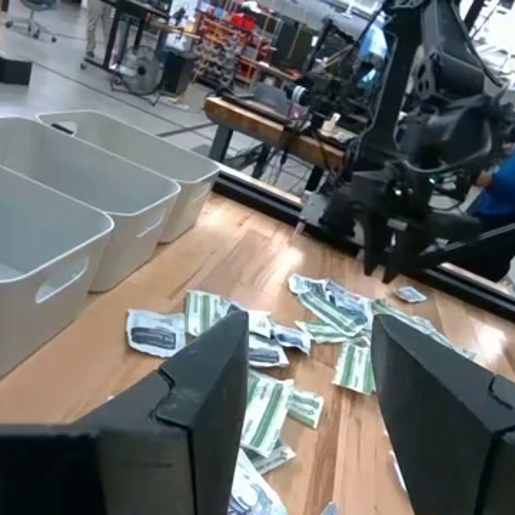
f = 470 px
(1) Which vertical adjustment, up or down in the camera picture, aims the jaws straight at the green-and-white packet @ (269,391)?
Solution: Down
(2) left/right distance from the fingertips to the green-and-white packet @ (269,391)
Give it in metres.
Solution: Left: 0.013 m
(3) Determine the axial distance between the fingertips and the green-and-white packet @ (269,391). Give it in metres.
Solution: 0.212 m
